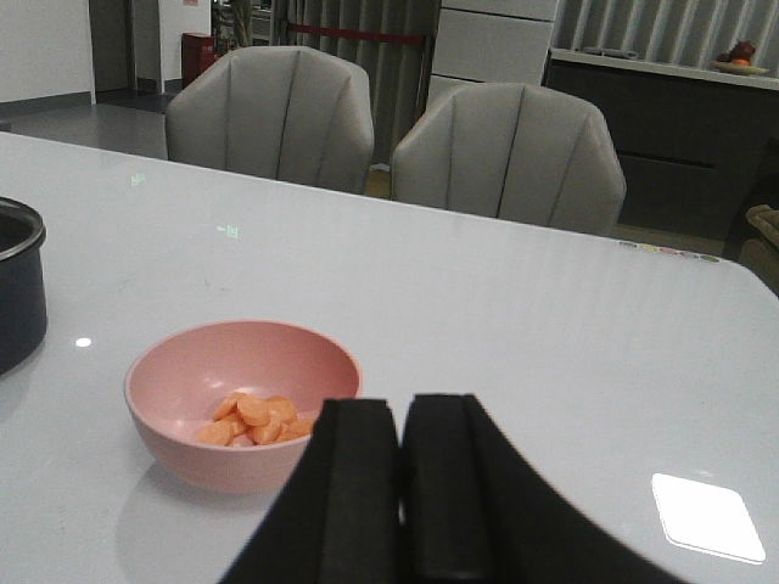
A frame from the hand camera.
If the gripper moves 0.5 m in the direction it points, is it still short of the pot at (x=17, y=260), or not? No.
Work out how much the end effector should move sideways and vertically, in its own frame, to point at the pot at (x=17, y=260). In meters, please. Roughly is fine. Left 0.24 m, then down 0.06 m.
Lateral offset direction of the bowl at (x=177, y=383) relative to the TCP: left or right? Left.
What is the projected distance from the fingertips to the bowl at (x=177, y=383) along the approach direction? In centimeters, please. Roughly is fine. 23 cm.
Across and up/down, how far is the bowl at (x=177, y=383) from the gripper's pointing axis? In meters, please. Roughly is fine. Left 0.14 m, then down 0.13 m.
